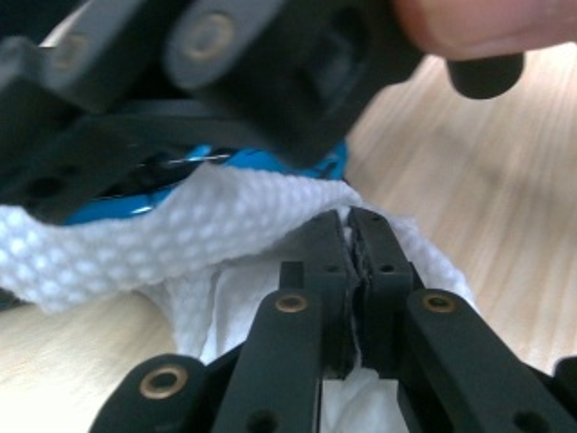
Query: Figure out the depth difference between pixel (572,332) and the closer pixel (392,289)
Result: 0.055 meters
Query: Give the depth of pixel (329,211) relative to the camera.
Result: 0.088 meters
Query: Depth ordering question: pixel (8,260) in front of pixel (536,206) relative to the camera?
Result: yes
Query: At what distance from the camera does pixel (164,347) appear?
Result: 0.090 meters
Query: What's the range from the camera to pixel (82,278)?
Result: 0.071 meters
